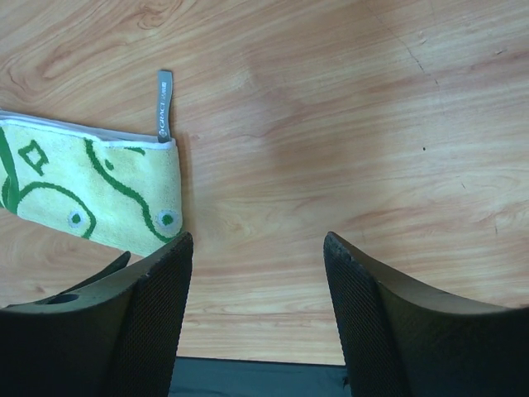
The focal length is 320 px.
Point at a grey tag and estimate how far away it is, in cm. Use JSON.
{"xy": [164, 74], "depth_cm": 26.0}
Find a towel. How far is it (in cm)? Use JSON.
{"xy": [103, 186], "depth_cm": 31.3}
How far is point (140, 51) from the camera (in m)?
0.26
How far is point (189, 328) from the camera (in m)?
0.38
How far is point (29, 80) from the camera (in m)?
0.31
